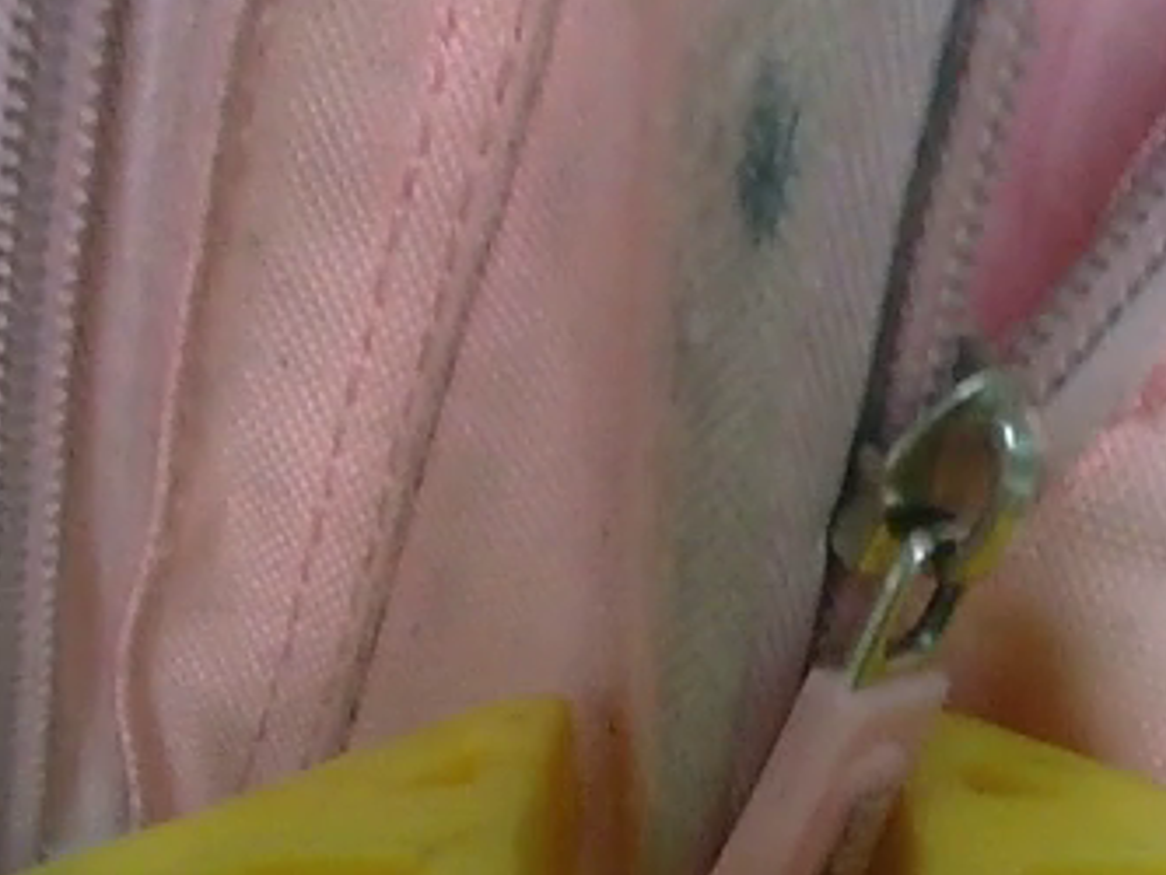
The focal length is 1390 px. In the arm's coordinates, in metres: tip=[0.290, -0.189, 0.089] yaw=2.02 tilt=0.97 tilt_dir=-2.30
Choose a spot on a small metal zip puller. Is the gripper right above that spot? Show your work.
Small metal zip puller: at (786, 845)
Going straight down, the gripper lands at: (718, 778)
Offset right in the picture ≈ 0.011 m
Offset up in the picture ≈ -0.004 m
Picture right, in the arm's axes = (cos(yaw), sin(yaw)) = (cos(2.02), sin(2.02)) = (-0.434, 0.901)
Picture up, in the arm's axes = (-sin(yaw), cos(yaw)) = (-0.901, -0.434)
Move = offset right × picture right + offset up × picture up = 0.011 × (-0.434, 0.901) + (-0.004) × (-0.901, -0.434) = (-0.001, 0.012) m
New position = tip + move = (0.290, -0.189) + (-0.001, 0.012) = (0.289, -0.177) m
Length of the move = √((-0.001)² + 0.012²) = 0.012 m
Lined up (within 0.02 m)? 0.012 < 0.02, so yes
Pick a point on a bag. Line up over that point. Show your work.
Bag: at (327, 351)
Going straight down, the gripper lands at: (718, 778)
Offset right in the picture ≈ -0.021 m
Offset up in the picture ≈ 0.029 m
Picture right, in the arm's axes = (cos(yaw), sin(yaw)) = (cos(2.02), sin(2.02)) = (-0.434, 0.901)
Picture up, in the arm's axes = (-sin(yaw), cos(yaw)) = (-0.901, -0.434)
Move = offset right × picture right + offset up × picture up = -0.021 × (-0.434, 0.901) + 0.029 × (-0.901, -0.434) = (-0.017, -0.032) m
New position = tip + move = (0.290, -0.189) + (-0.017, -0.032) = (0.273, -0.221) m
Length of the move = √((-0.017)² + (-0.032)²) = 0.036 m
Lined up before the move (within 0.02 m)? 0.036 ≥ 0.02, so no
